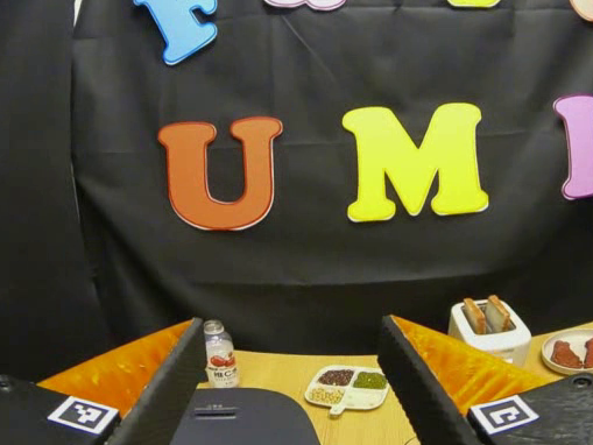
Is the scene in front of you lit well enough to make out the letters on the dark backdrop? Yes, the scene is bright enough that the colourful letters stand out clearly against the black cloth.
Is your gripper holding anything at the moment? No, my gripper's fingers are open with nothing held between them.
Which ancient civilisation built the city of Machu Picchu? Machu Picchu was built by the Inca in the 15th century.
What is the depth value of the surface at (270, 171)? 84.1cm
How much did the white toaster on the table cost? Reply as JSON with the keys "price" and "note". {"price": null, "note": "I can't tell the toaster's price from a photo."}
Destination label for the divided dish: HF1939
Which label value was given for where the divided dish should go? The label value given for the divided dish is HF1939.
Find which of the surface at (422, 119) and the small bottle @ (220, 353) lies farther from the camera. the surface at (422, 119)
